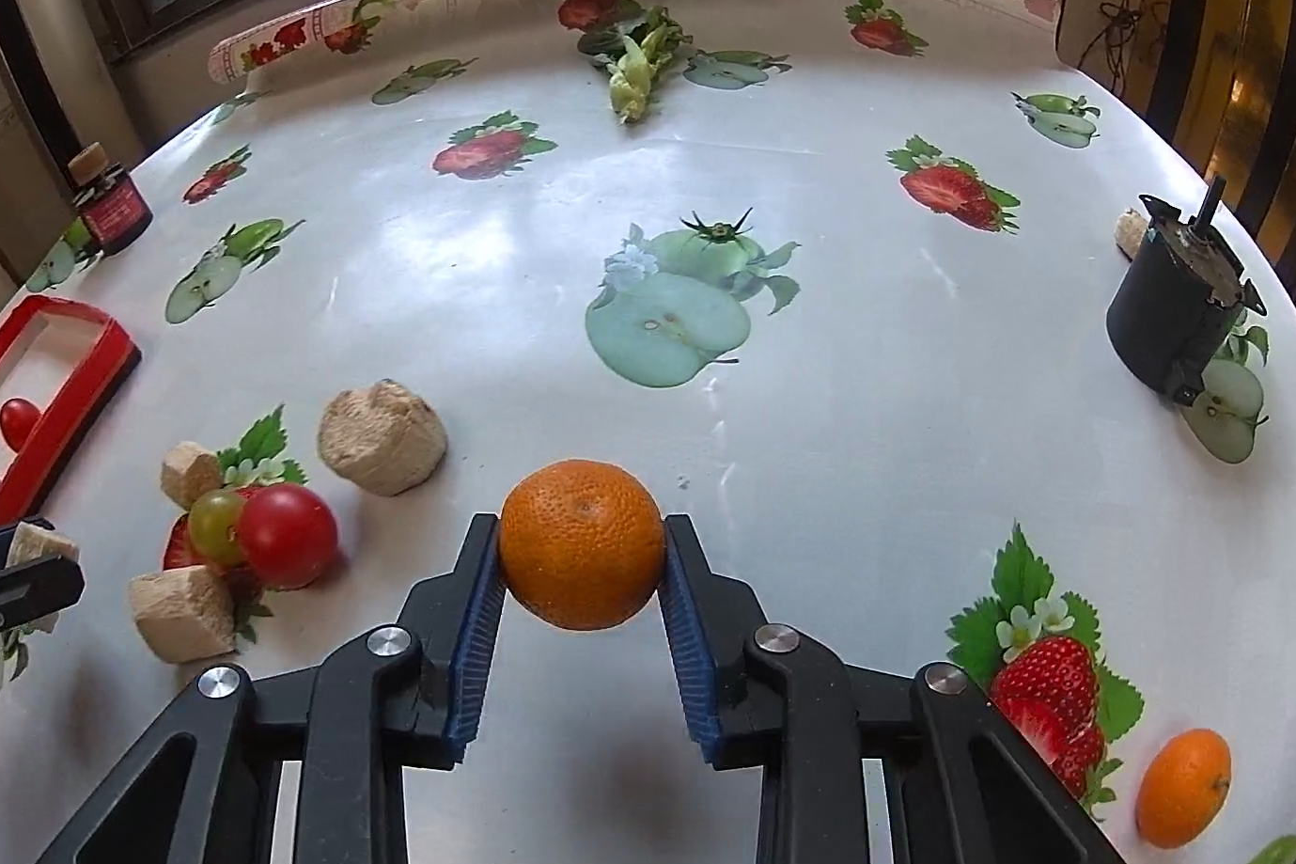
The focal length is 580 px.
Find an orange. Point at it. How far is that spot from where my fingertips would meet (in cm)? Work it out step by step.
Where the fingertips would meet: pixel (581, 542), depth ≈ 12.9 cm
Orange: pixel (582, 544), depth ≈ 9.9 cm
Ahead = object depth - fingertip depth = 9.9 - 12.9 = -3.0 cm
Right of the fingertips ≈ 0.0 cm
Down from the fingertips ≈ -0.8 cm
Distance = √(ahead² + right² + down²) = √((-3.0)² + 0.0² + (-0.8)²) = 3.1 cm
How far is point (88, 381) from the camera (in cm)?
21.9
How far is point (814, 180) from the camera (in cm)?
26.0
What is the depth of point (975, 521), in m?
0.141
